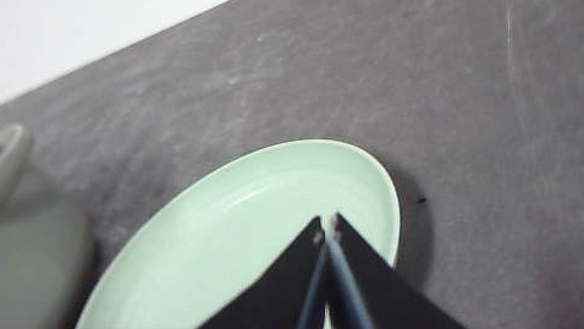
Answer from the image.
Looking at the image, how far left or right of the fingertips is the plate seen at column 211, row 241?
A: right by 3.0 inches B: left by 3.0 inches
B

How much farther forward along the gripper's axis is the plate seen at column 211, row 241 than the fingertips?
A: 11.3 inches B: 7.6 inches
B

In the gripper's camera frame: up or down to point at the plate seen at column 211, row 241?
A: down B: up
A

